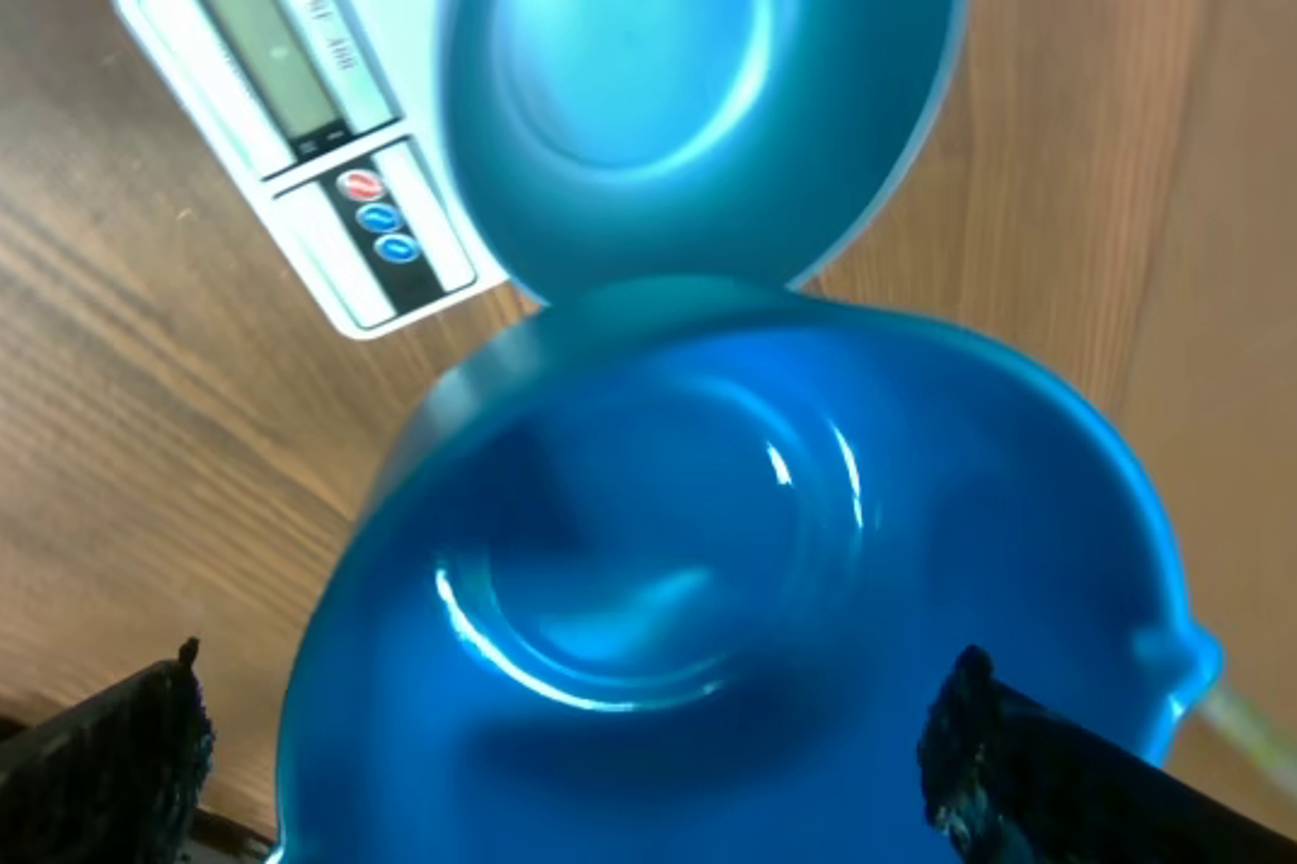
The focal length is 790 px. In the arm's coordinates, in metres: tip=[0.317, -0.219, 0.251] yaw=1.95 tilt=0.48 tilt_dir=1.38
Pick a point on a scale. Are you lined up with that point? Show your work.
Scale: at (296, 68)
Where the gripper would land: (296, 102)
Error right in the picture ≈ 0.002 m
Error up in the picture ≈ 0.010 m
Picture right, in the arm's axes = (cos(yaw), sin(yaw)) = (cos(1.95), sin(1.95)) = (-0.370, 0.929)
Picture up, in the arm's axes = (-sin(yaw), cos(yaw)) = (-0.929, -0.370)
Move = error right × picture right + error up × picture up = 0.002 × (-0.370, 0.929) + 0.010 × (-0.929, -0.370) = (-0.010, -0.002) m
Goal = tip + move = (0.317, -0.219) + (-0.010, -0.002) = (0.307, -0.221) m
Length of the move = √((-0.010)² + (-0.002)²) = 0.010 m
Lined up (within 0.02 m)? 0.010 < 0.02, so yes
